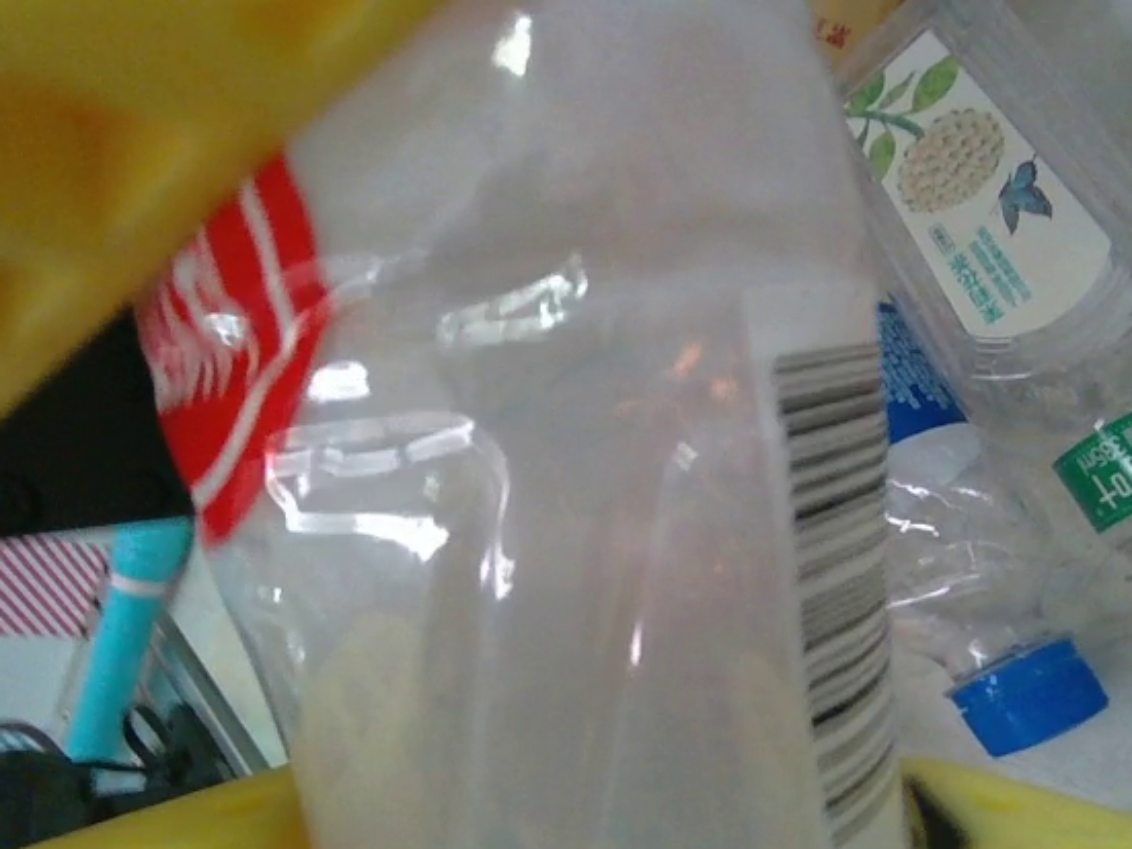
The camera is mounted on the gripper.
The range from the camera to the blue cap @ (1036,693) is 0.177 m.
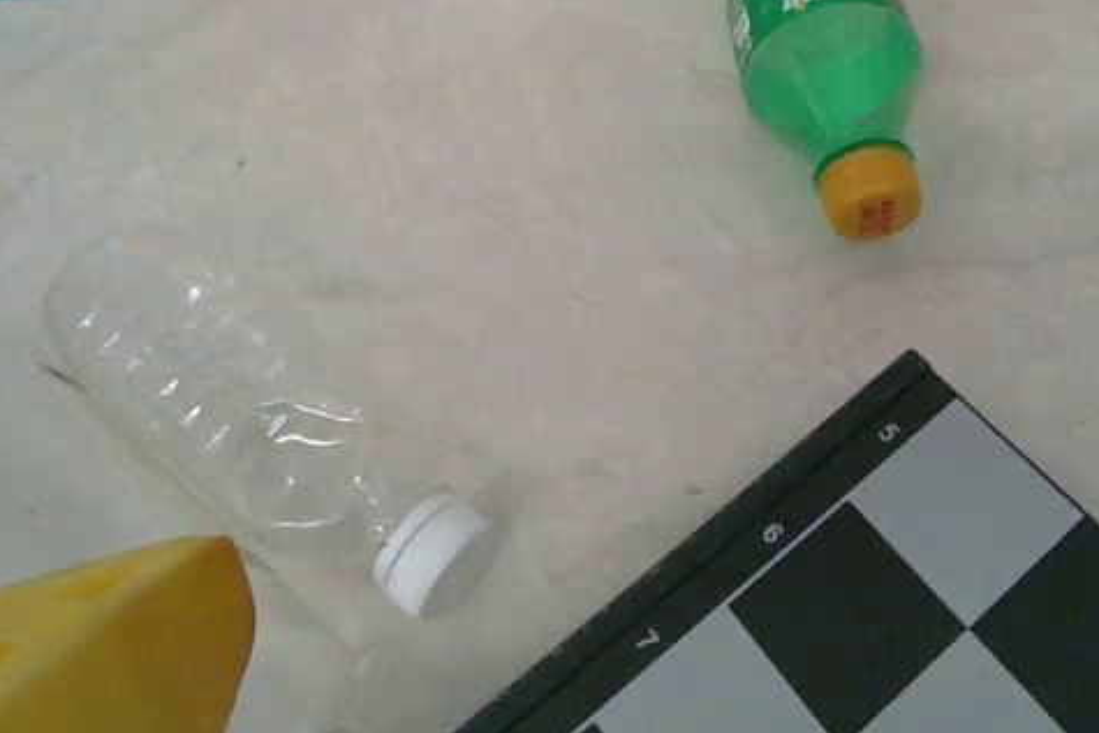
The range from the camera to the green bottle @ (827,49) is 0.288 m.
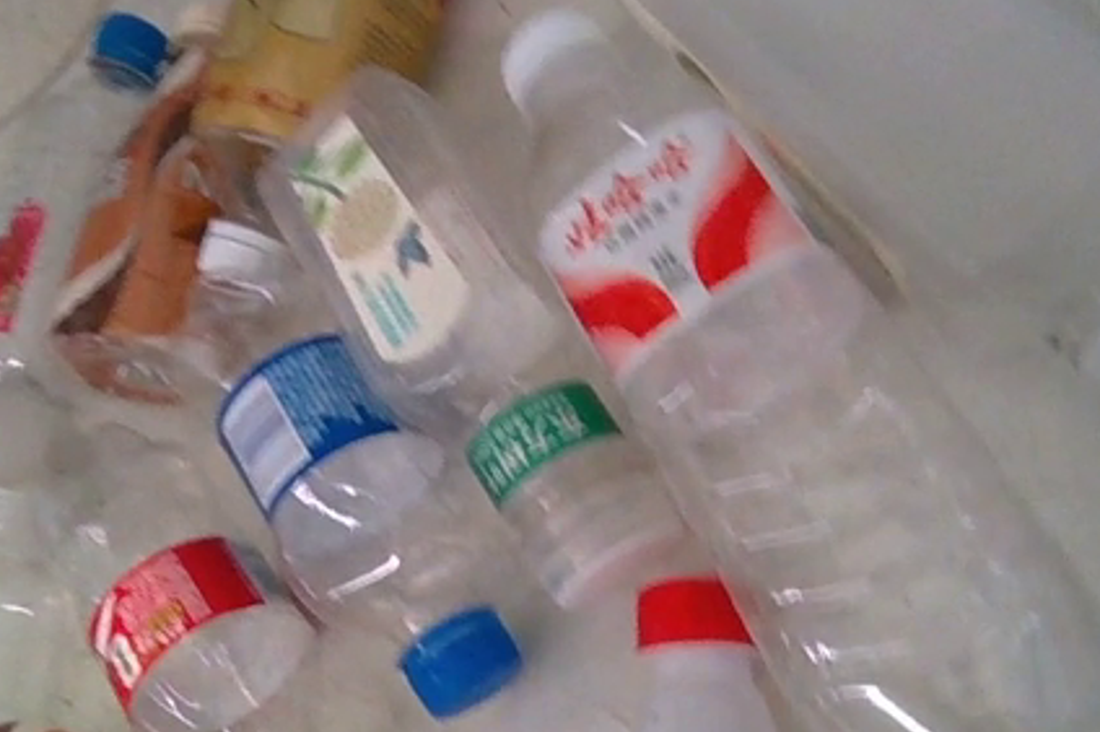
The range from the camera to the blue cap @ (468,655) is 0.270 m.
